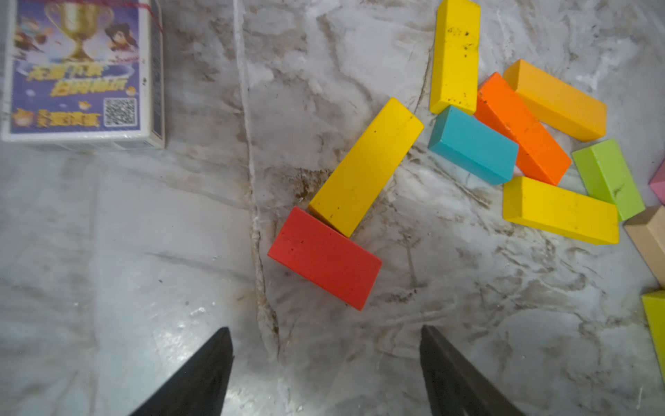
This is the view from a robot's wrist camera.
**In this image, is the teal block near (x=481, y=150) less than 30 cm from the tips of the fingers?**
yes

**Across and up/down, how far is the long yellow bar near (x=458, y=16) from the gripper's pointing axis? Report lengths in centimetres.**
right 10.0 cm, up 13.0 cm

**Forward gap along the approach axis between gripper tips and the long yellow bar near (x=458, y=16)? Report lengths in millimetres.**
around 162 mm

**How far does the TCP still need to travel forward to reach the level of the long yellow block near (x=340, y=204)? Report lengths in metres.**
around 0.061 m

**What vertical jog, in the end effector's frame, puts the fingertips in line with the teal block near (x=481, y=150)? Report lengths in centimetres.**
up 4.7 cm

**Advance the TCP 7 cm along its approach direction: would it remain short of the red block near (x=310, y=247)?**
no

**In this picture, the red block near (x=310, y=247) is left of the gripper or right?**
left

